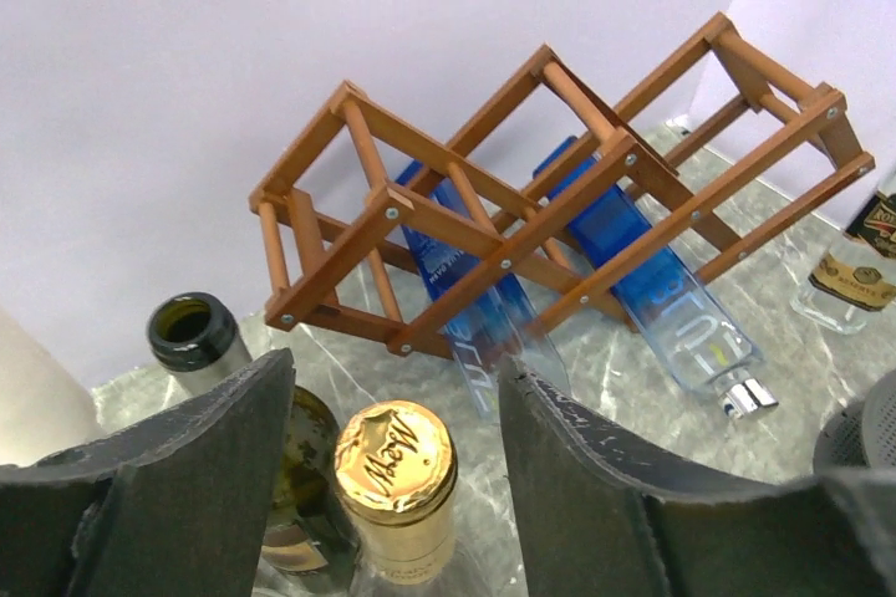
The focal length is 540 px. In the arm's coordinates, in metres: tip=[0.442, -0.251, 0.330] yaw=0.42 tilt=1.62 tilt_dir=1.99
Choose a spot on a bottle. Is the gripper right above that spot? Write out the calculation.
Bottle: pixel (197, 345)
Where the gripper would land: below the image
Offset right in the image ~ -0.068 m
Offset up in the image ~ 0.022 m
Image right, in the arm's axes = (cos(yaw), sin(yaw)) = (cos(0.42), sin(0.42)) = (0.913, 0.408)
Image up, in the arm's axes = (-sin(yaw), cos(yaw)) = (-0.408, 0.913)
Move = offset right * image right + offset up * image up = -0.068 * (0.913, 0.408) + 0.022 * (-0.408, 0.913) = (-0.071, -0.008) m
New position = tip + move = (0.442, -0.251) + (-0.071, -0.008) = (0.371, -0.259) m
Distance to move = sqrt((-0.071)**2 + (-0.008)**2) = 0.071 m
Lined up (within 0.02 m)? 0.071 >= 0.02, so no
